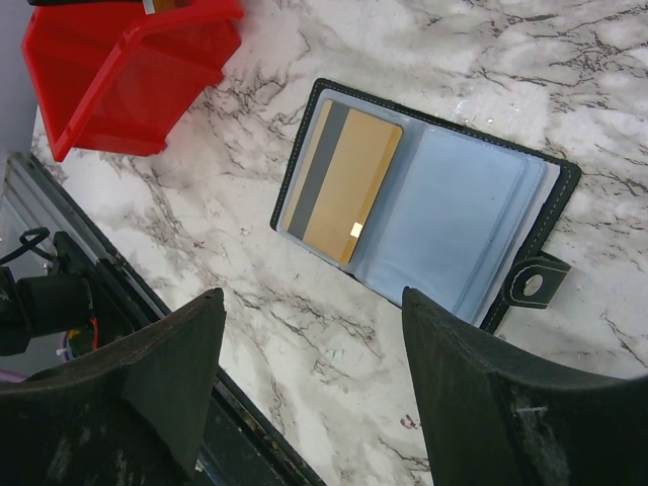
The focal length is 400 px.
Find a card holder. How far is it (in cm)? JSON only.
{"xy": [408, 197], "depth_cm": 21.4}
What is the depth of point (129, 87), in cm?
28.1
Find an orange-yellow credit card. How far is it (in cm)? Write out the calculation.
Location: (351, 146)
Edge pixels: (308, 245), (363, 112)
Apparent span = sqrt((363 - 308)^2 + (245 - 112)^2) = 144 px
Actual span ≈ 8.6 cm
Depth = focal length * actual span / apparent span = 400 * 8.6 / 144 = 23.9 cm
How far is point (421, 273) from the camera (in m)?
0.213
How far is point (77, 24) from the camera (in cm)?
32.8
